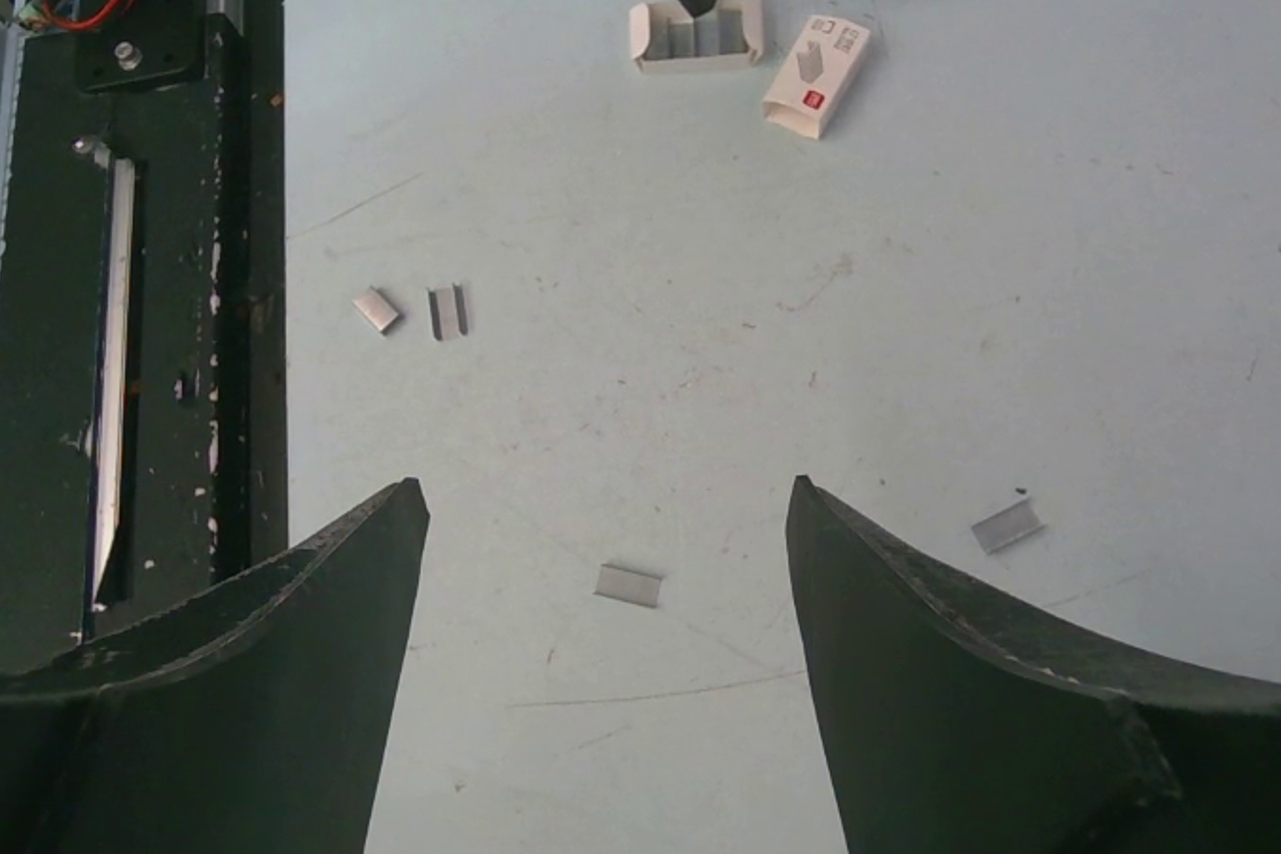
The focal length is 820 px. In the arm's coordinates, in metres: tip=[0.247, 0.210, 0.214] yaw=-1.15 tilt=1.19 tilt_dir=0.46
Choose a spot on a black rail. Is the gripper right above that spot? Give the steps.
Black rail: at (163, 334)
Going straight down, the gripper lands at: (654, 591)
Error right in the image: about -0.239 m
Error up in the image: about 0.127 m
Image right, in the arm's axes = (cos(yaw), sin(yaw)) = (cos(-1.15), sin(-1.15)) = (0.408, -0.913)
Image up, in the arm's axes = (-sin(yaw), cos(yaw)) = (0.913, 0.408)
Move = error right * image right + error up * image up = -0.239 * (0.408, -0.913) + 0.127 * (0.913, 0.408) = (0.018, 0.270) m
Goal = tip + move = (0.247, 0.210) + (0.018, 0.270) = (0.265, 0.480) m
Length of the move = sqrt(0.018^2 + 0.270^2) = 0.271 m
Lined up (within 0.02 m)? 0.271 >= 0.02, so no
